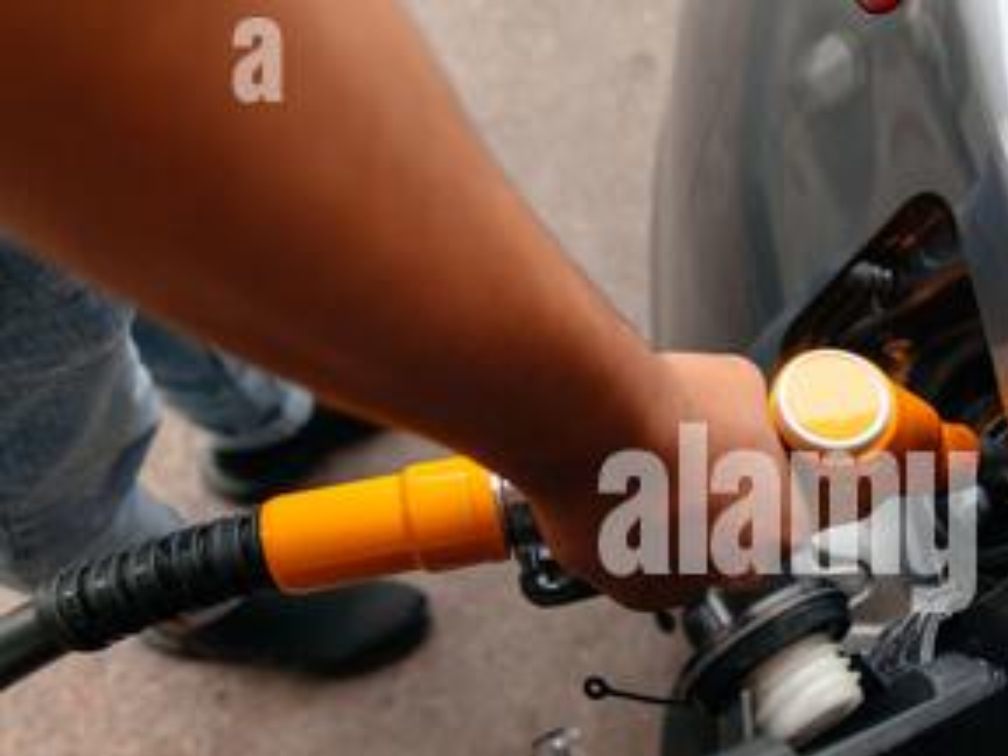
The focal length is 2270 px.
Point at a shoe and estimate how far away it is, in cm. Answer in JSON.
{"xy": [306, 631], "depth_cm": 160.3}
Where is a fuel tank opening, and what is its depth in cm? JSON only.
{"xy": [925, 358], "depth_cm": 104.8}
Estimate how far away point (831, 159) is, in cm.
100.6
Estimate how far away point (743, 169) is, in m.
1.069
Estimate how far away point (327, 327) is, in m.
0.737
